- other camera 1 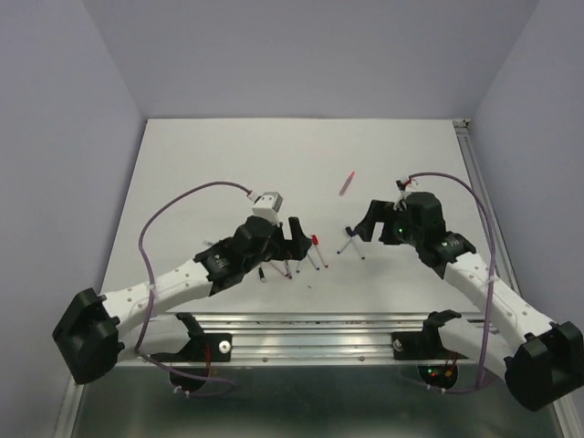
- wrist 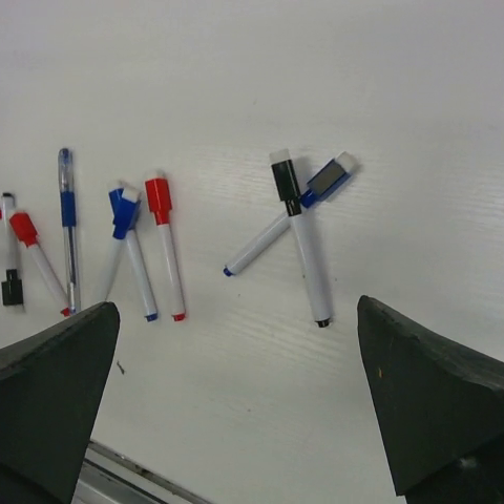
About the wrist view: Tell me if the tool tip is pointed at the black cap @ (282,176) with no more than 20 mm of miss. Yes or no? No
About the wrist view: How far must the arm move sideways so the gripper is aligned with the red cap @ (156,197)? Left 62 mm
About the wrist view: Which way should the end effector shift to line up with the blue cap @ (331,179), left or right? Right
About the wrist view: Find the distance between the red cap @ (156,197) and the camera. ~299 mm
